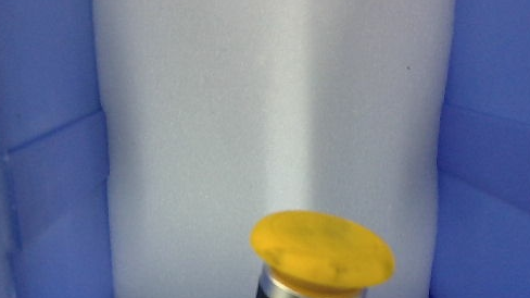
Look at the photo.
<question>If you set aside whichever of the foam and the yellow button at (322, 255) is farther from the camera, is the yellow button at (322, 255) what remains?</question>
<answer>yes</answer>
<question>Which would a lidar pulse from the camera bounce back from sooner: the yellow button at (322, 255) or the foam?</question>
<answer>the yellow button</answer>
